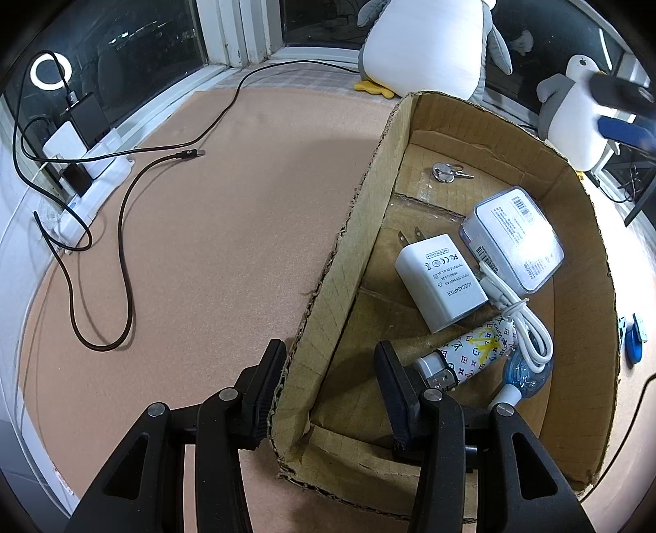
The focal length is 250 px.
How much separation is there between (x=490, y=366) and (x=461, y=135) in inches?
7.71

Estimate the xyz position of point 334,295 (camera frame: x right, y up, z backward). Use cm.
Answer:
(0.2, -0.7, -10.1)

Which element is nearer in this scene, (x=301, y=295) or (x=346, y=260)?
(x=346, y=260)

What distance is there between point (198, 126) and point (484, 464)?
373 mm

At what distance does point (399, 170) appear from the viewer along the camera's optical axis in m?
0.187

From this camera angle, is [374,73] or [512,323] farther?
[374,73]

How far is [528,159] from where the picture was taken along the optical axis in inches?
6.39

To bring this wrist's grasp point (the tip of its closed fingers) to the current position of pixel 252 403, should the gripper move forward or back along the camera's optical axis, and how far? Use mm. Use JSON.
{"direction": "back", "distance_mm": 60}

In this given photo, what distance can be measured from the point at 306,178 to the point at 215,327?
13.1 centimetres

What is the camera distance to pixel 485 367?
0.114 m

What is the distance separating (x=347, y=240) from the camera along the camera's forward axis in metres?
0.098

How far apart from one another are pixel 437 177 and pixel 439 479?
0.202 metres

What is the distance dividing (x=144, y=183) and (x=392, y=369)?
278 millimetres

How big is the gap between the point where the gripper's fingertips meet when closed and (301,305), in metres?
0.031

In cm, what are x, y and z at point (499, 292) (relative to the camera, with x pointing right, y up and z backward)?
(9.7, -0.8, -12.2)

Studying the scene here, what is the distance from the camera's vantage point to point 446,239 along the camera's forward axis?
0.135 meters

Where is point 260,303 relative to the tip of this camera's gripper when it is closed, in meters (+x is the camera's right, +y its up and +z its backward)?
(-0.041, 0.020, -0.017)

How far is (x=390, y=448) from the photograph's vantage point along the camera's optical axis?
0.105m

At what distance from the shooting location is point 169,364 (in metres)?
0.129

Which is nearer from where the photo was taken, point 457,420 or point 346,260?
point 457,420

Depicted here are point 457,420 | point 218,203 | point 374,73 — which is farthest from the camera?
point 374,73

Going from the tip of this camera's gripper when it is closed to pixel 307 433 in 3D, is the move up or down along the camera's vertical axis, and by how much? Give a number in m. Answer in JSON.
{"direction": "down", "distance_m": 0.040}

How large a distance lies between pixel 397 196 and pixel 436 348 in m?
0.112

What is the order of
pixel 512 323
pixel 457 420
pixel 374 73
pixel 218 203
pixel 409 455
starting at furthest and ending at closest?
pixel 374 73 > pixel 218 203 > pixel 512 323 > pixel 409 455 > pixel 457 420

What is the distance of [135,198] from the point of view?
0.626 feet

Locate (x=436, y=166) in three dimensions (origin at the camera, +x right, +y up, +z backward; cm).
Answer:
(8.9, 9.4, -18.3)

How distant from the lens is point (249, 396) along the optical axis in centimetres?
7.4
